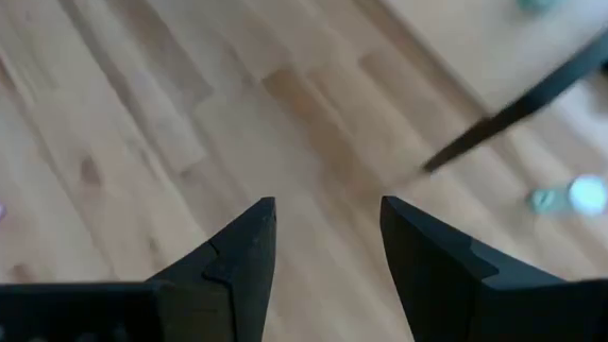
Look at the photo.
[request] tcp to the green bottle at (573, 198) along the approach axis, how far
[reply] 7.3 in.
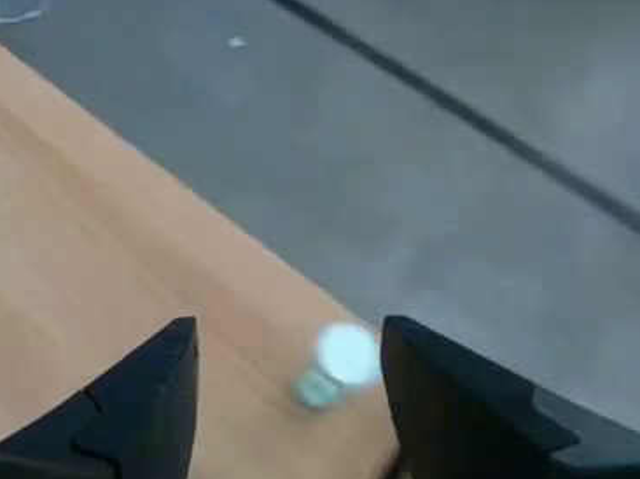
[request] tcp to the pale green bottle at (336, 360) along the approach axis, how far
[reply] 4.2 in.
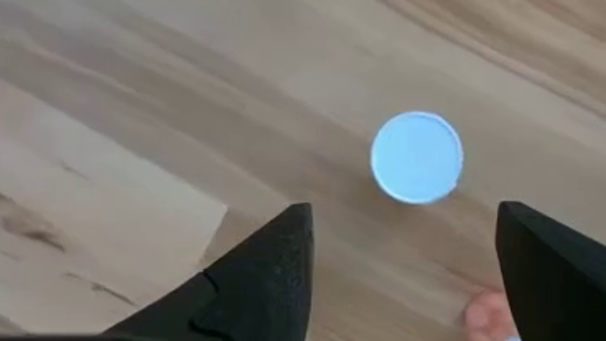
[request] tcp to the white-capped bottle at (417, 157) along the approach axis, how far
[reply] 1.7 in.
